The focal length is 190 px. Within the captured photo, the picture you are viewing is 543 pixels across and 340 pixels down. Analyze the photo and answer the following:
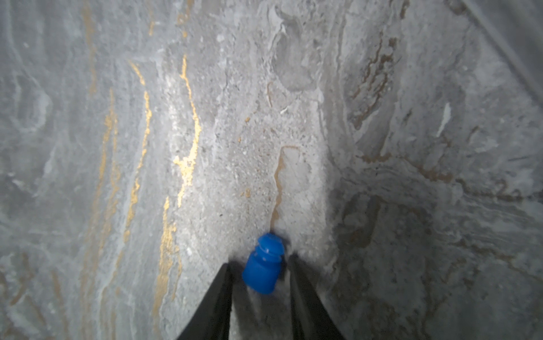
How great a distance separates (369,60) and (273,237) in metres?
0.088

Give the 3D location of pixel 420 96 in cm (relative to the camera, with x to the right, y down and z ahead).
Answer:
(7.3, -3.0, 8.8)

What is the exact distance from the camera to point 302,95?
0.088m

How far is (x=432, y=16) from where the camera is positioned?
85 millimetres

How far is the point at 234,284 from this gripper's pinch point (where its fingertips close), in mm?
16

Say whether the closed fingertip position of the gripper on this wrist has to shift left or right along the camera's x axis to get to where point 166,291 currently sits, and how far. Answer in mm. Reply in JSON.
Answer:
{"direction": "left", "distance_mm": 50}

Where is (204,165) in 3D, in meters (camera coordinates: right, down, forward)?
(-0.028, 0.000, 0.091)

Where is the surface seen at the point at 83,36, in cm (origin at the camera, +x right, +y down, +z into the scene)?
(-8.0, -5.4, 8.5)

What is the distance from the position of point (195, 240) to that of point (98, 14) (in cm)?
10.5

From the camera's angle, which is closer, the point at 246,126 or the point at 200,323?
the point at 200,323

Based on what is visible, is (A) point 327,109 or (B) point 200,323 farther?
(A) point 327,109

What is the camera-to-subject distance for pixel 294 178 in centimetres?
9.2

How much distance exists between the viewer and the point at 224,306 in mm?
76

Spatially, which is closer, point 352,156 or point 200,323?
point 200,323

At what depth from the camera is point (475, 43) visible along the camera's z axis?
0.281 feet

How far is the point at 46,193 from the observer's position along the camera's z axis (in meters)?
0.092

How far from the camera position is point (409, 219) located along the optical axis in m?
0.094

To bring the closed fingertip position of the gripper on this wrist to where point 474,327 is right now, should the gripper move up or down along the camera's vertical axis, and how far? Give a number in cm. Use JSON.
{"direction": "down", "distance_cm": 2.8}

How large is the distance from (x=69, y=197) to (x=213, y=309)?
0.087 m

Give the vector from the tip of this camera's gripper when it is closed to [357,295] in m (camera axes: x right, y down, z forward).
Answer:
(0.048, 0.011, 0.002)

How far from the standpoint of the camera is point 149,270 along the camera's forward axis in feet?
0.315

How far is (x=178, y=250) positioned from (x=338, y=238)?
0.263ft

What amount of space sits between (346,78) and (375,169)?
1.66 inches

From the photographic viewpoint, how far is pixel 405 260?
0.096 metres

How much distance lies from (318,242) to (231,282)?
4.6cm
